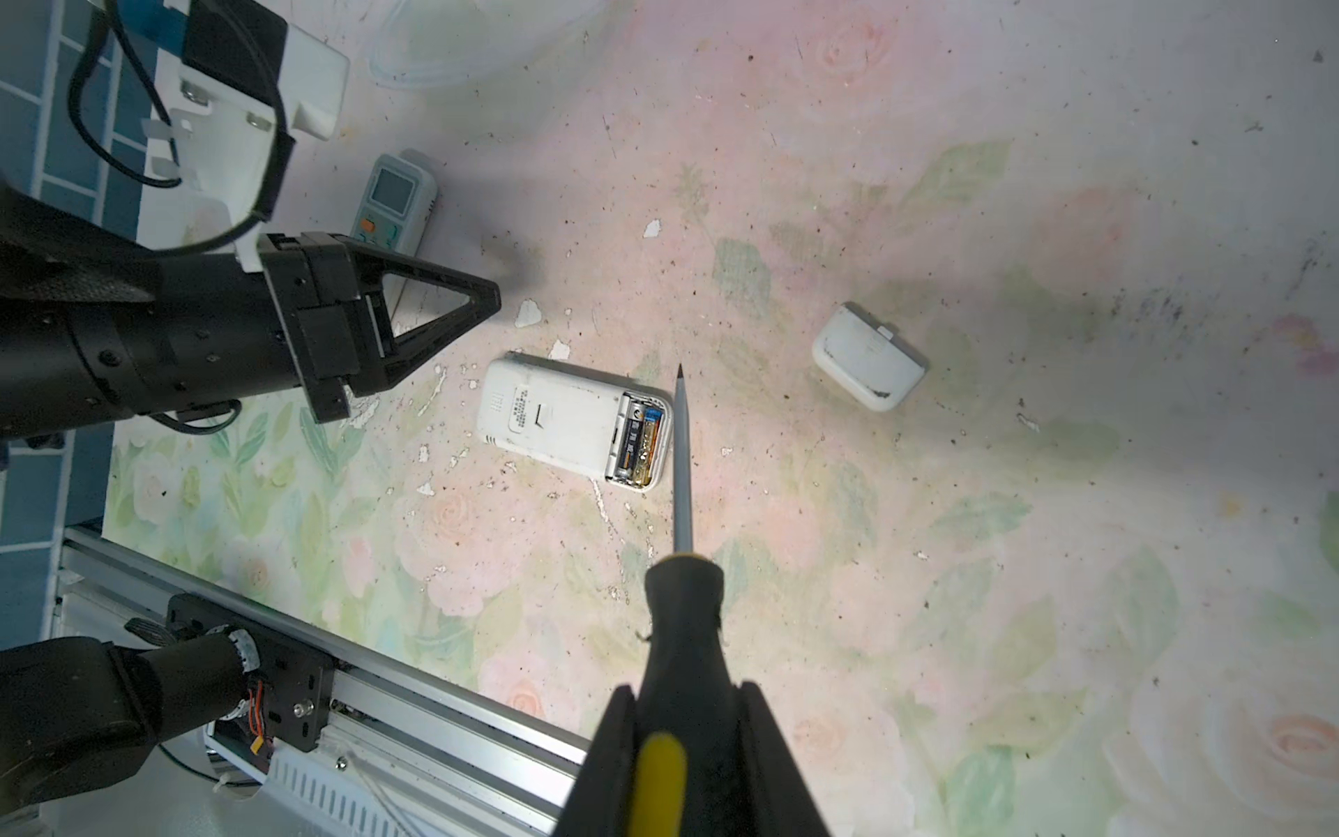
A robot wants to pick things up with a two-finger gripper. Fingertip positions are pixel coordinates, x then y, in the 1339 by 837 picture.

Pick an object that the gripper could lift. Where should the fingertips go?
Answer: [[826, 402], [902, 317]]

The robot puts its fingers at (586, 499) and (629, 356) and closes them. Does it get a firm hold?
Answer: Yes

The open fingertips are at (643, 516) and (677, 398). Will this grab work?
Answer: No

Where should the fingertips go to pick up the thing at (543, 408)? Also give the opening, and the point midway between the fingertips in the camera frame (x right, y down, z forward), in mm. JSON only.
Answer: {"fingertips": [[553, 479], [578, 357]], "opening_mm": 76, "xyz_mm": [-75, -11, 307]}

